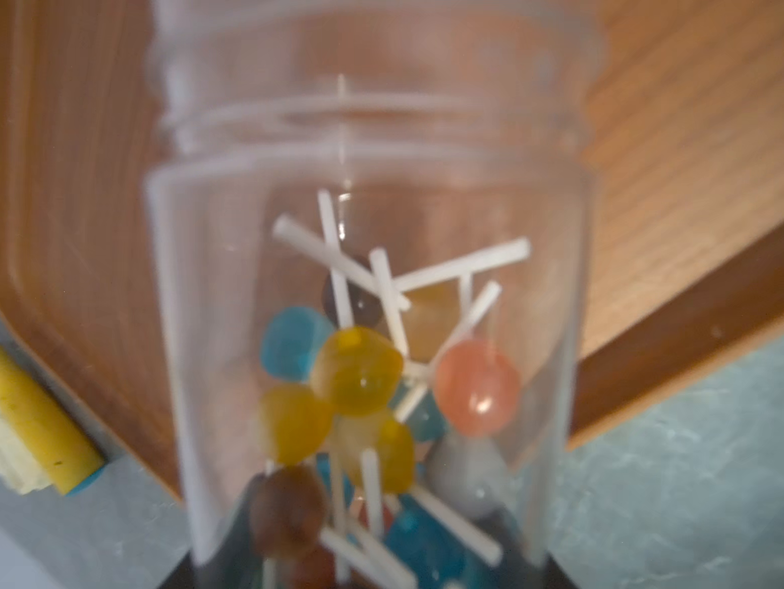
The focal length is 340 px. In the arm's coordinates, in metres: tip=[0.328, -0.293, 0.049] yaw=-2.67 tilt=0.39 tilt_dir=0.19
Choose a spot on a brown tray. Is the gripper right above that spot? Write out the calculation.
Brown tray: pixel (715, 97)
Spot straight below the gripper: (391, 417)
Gap right in the image ≈ 0.064 m
Gap up in the image ≈ 0.092 m
Image right, in the arm's axes = (cos(yaw), sin(yaw)) = (cos(-2.67), sin(-2.67)) = (-0.891, -0.454)
Image up, in the arm's axes = (-sin(yaw), cos(yaw)) = (0.454, -0.891)
Move = gap right · image right + gap up · image up = 0.064 · (-0.891, -0.454) + 0.092 · (0.454, -0.891) = (-0.015, -0.111) m
New position = tip + move = (0.328, -0.293) + (-0.015, -0.111) = (0.313, -0.404) m
Length of the move = √((-0.015)² + (-0.111)²) = 0.112 m
Lined up (within 0.02 m)? 0.112 ≥ 0.02, so no
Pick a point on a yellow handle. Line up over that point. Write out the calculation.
Yellow handle: pixel (63, 451)
Spot straight below the gripper: (391, 417)
Gap right in the image ≈ -0.225 m
Gap up in the image ≈ -0.089 m
Image right, in the arm's axes = (cos(yaw), sin(yaw)) = (cos(-2.67), sin(-2.67)) = (-0.891, -0.454)
Image up, in the arm's axes = (-sin(yaw), cos(yaw)) = (0.454, -0.891)
Move = gap right · image right + gap up · image up = -0.225 · (-0.891, -0.454) + (-0.089) · (0.454, -0.891) = (0.160, 0.181) m
New position = tip + move = (0.328, -0.293) + (0.160, 0.181) = (0.488, -0.112) m
Length of the move = √(0.160² + 0.181²) = 0.242 m
Lined up to begin with (within 0.02 m)? 0.242 ≥ 0.02, so no
